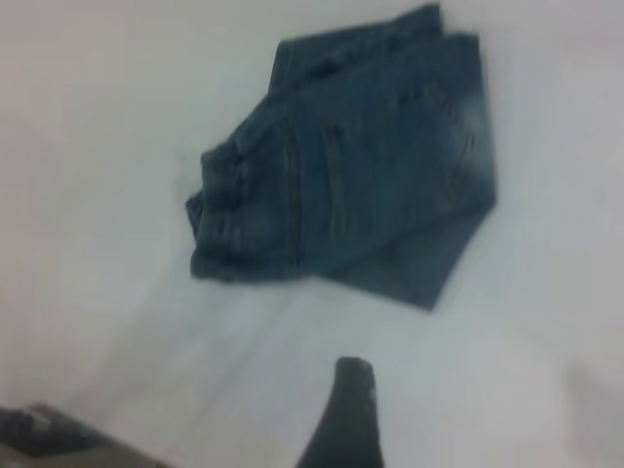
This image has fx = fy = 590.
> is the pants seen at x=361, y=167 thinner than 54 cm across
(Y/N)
Y
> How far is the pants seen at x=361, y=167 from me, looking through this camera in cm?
56.8
